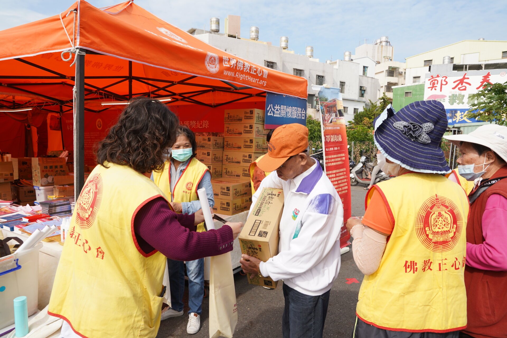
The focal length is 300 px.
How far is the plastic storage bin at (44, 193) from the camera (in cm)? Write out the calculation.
Edges: (35, 193), (53, 193)
Actual size ≈ 23.4 cm
Size in pixels = 53 - 35 = 18 px
Depth = focal length × actual size / size in pixels = 300 × 23.4 / 18 = 390.0 cm
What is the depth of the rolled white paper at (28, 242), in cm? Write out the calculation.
Edges: (40, 229), (17, 252)
Actual size ≈ 19.6 cm
Size in pixels = √((40 - 17)² + (252 - 229)²) = 33 px
Depth = focal length × actual size / size in pixels = 300 × 19.6 / 33 = 178.2 cm
